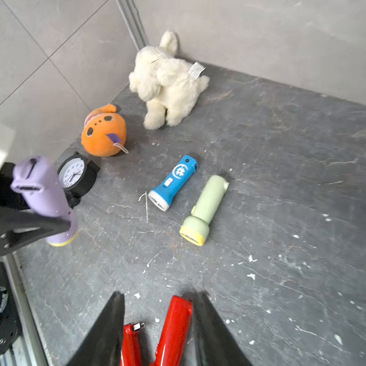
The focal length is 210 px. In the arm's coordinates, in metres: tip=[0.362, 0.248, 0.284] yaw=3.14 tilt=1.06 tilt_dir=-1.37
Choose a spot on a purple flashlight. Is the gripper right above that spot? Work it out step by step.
Purple flashlight: pixel (43, 190)
Where the gripper would land: (221, 314)
Error right in the image ≈ -0.127 m
Error up in the image ≈ 0.090 m
Image right, in the arm's axes = (cos(yaw), sin(yaw)) = (cos(3.14), sin(3.14)) = (-1.000, 0.002)
Image up, in the arm's axes = (-sin(yaw), cos(yaw)) = (-0.002, -1.000)
Move = error right * image right + error up * image up = -0.127 * (-1.000, 0.002) + 0.090 * (-0.002, -1.000) = (0.127, -0.090) m
Goal = tip + move = (0.362, 0.248) + (0.127, -0.090) = (0.489, 0.158) m
Distance to move = sqrt(0.127^2 + (-0.090)^2) = 0.156 m
Lined up (within 0.02 m)? 0.156 >= 0.02, so no
